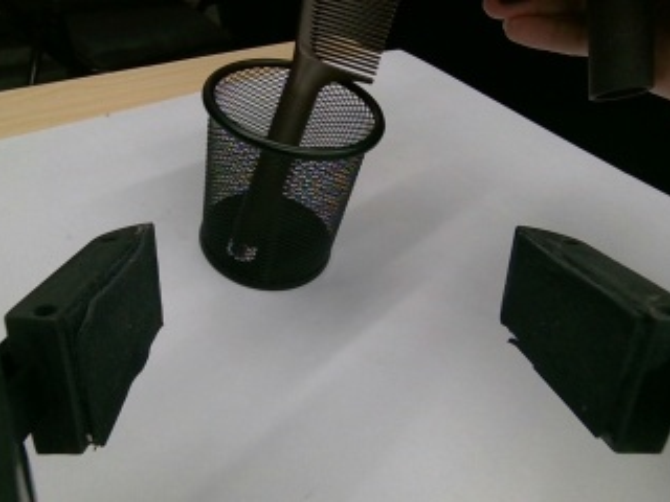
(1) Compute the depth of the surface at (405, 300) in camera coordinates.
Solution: Roughly 0.285m.
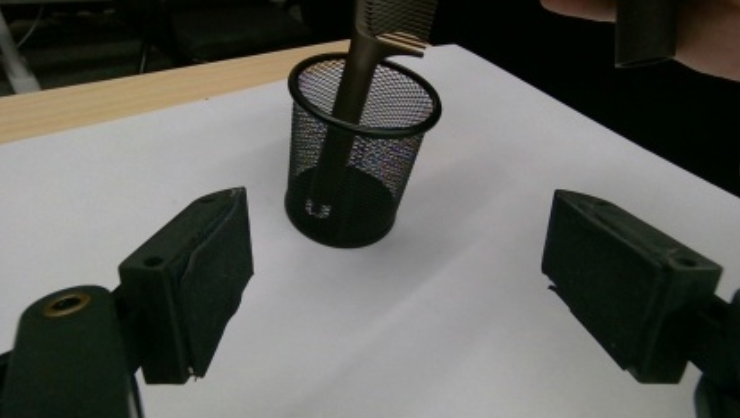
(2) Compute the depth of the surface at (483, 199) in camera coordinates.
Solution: Roughly 0.335m.
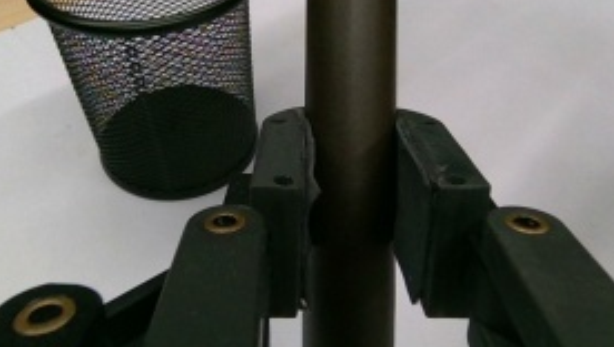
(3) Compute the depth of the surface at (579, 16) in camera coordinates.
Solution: Roughly 0.364m.
